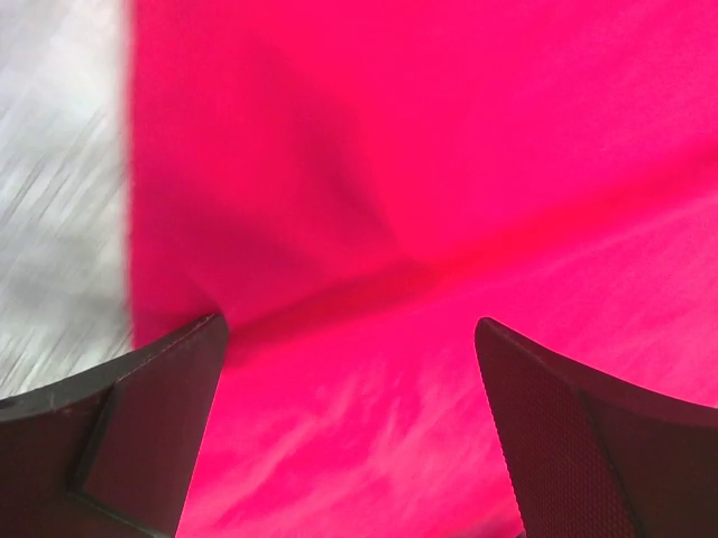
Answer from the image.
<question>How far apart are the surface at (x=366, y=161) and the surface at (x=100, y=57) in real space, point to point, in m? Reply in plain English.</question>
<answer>approx 0.074 m</answer>
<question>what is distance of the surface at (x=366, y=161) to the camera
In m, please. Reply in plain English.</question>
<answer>Close to 0.136 m.</answer>
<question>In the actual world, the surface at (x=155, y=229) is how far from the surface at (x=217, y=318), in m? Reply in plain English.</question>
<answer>Around 0.035 m.</answer>
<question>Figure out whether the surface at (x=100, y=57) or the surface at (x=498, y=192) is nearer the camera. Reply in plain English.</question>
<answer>The surface at (x=100, y=57) is nearer the lens.</answer>
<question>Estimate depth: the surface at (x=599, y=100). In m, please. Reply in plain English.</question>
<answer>Its depth is about 0.157 m.</answer>
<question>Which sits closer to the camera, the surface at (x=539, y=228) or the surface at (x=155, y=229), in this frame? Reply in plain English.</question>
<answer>Should be the surface at (x=155, y=229).</answer>
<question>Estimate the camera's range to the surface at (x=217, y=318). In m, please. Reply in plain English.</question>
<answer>Approximately 0.143 m.</answer>
